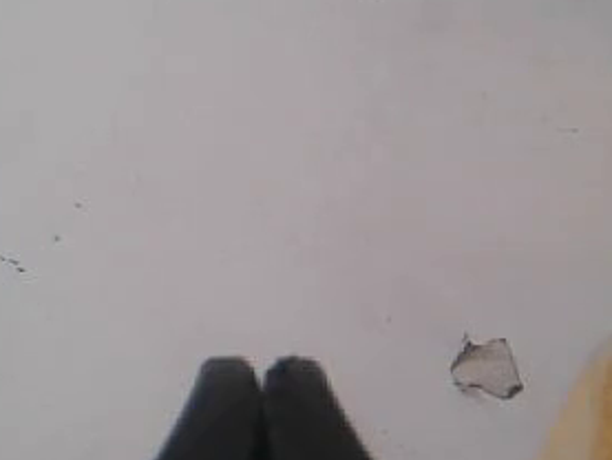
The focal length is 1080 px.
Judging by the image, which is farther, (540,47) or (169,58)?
(540,47)

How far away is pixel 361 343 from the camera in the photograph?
0.322 meters

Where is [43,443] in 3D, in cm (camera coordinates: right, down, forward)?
(-6.7, 5.4, 28.1)

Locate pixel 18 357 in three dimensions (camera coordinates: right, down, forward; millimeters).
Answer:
(-79, 35, 298)

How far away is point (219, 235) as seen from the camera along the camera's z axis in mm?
344

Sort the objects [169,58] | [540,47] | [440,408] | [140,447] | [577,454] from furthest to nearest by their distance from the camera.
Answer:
1. [540,47]
2. [169,58]
3. [440,408]
4. [140,447]
5. [577,454]

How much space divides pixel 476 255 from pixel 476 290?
0.051 feet

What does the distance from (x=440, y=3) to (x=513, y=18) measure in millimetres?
31

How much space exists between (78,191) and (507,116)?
0.545 ft

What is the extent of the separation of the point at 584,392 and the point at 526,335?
16.9 cm

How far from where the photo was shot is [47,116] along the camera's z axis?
1.214ft

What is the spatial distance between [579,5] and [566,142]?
101 mm

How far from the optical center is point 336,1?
45.2 centimetres

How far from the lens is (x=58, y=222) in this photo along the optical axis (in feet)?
1.100

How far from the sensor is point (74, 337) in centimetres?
30.6

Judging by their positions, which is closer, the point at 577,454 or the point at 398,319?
the point at 577,454

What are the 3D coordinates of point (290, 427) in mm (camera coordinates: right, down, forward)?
(-1, 18, 100)

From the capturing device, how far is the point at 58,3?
41.9 cm

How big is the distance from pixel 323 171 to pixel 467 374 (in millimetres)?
91

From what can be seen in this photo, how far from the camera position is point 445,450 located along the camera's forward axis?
0.302 metres

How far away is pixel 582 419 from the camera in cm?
16.5

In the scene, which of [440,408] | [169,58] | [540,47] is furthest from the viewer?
[540,47]
